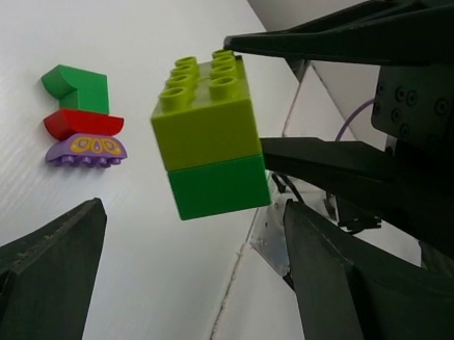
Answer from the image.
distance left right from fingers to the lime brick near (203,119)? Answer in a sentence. For the fingers to line up with the lime brick near (203,119), the hand should shift 4 mm to the right.
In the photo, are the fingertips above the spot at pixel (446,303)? Yes.
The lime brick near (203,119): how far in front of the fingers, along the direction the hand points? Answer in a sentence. The remaining forward travel before the fingers are even with the lime brick near (203,119) is 7 mm.
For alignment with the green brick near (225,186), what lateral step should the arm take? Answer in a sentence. Laterally, the green brick near (225,186) lies away from the gripper tips by 12 mm to the right.
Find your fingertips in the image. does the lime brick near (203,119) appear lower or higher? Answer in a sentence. In the image, the lime brick near (203,119) appears higher than the fingertips.
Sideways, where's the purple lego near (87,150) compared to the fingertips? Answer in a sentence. With respect to the gripper tips, the lateral displacement of the purple lego near (87,150) is 96 mm to the left.
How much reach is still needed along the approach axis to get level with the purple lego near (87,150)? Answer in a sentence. Depth-wise, along the approach, the purple lego near (87,150) lies in front of the fingers by 145 mm.
